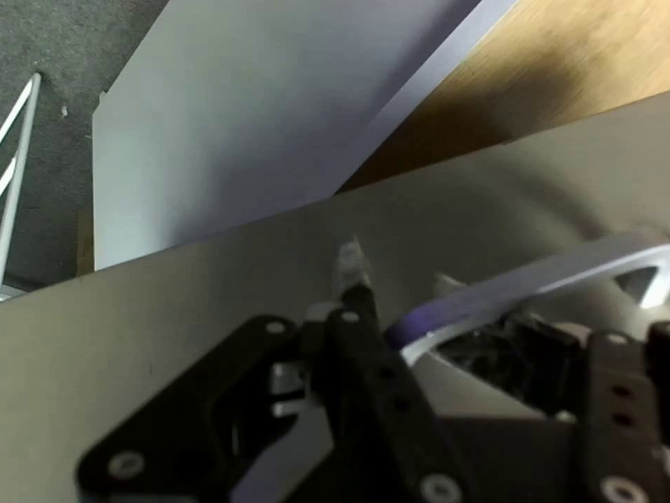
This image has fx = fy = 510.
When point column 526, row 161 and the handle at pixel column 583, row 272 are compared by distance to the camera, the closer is the handle at pixel column 583, row 272.
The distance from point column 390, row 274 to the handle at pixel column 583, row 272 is 0.068 m.
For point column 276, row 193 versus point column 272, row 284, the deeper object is point column 276, row 193.
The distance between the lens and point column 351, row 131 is 0.420 m.
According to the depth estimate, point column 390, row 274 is 0.194 m from the camera.
